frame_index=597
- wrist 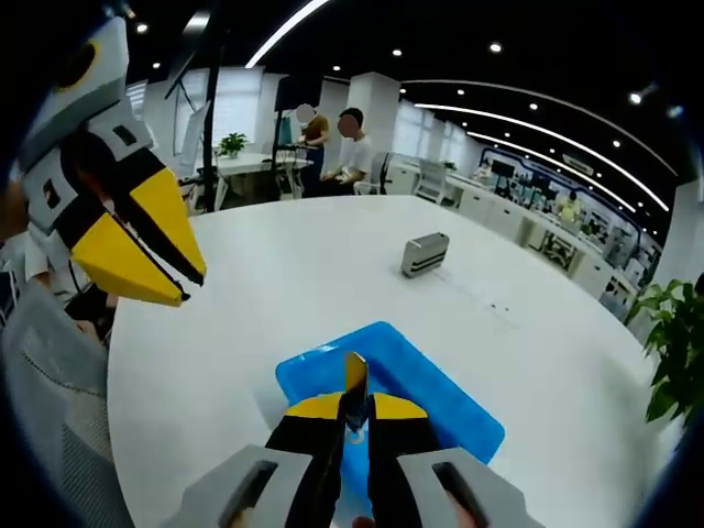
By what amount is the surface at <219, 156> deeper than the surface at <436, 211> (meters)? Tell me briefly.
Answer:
Estimated 1.4 m.
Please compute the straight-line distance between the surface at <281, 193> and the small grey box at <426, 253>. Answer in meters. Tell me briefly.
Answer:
Somewhere around 2.0 m.
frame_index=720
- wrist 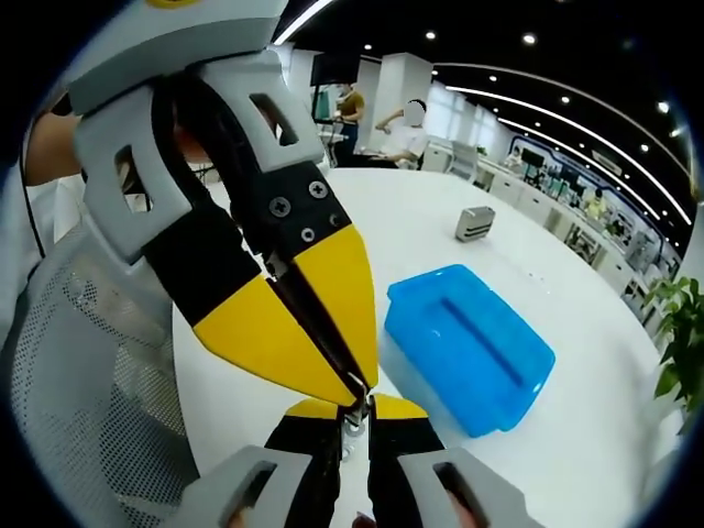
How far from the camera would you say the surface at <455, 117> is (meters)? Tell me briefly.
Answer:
3.7 m, roughly.
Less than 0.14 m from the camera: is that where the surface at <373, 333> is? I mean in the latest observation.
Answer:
yep
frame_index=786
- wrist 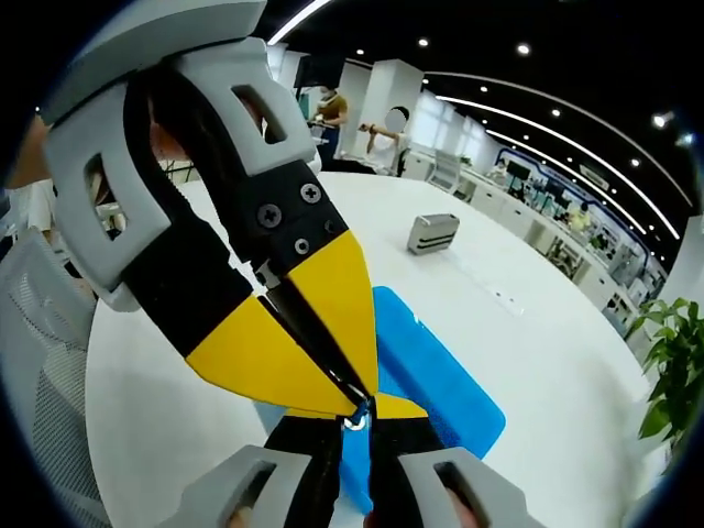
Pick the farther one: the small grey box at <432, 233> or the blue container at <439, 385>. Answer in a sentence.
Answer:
The small grey box lies farther out.
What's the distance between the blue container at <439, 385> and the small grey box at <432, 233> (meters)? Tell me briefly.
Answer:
Approximately 0.3 m.
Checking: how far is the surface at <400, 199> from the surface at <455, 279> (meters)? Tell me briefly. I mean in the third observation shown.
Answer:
Around 0.4 m, point to point.
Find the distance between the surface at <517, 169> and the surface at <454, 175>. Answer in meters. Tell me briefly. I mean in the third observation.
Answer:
2.4 m or so.
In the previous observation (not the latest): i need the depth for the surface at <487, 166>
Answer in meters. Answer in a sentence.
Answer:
It's roughly 2.3 m from the lens.
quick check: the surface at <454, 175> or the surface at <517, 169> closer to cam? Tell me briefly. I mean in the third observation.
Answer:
Looks like the surface at <454, 175>.
